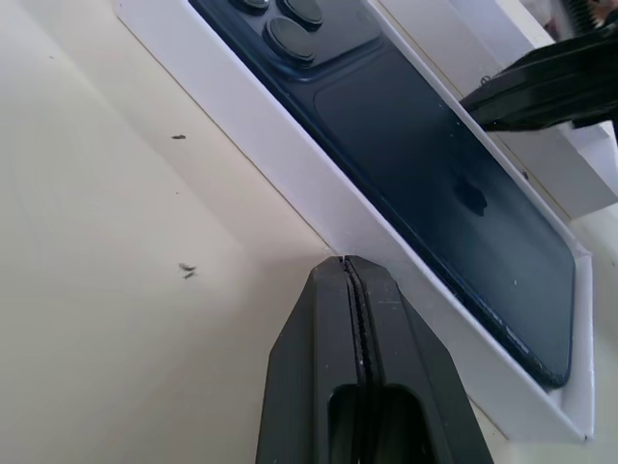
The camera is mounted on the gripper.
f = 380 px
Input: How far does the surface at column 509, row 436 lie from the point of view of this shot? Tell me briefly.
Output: 109 mm from the camera.
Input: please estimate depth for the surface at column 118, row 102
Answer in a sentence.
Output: It's about 103 mm away.
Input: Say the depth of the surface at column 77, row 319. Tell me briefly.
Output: Close to 77 mm.
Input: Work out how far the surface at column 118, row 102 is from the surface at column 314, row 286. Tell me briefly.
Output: 75 mm
